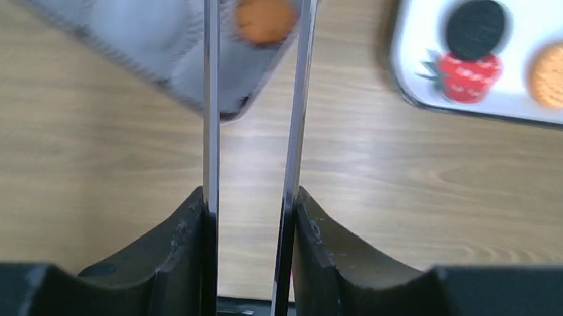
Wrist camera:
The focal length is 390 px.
Would a hand coming straight in from the right edge of the frame pass the black cookie near (476, 24)'s horizontal position before reaching the orange cookie near (266, 16)'s?
A. yes B. no
A
If x were measured leftward from the right edge, which of the black cookie near (476, 24) and the image centre would have the higher x, the centre or the object?
A. the object B. the centre
B
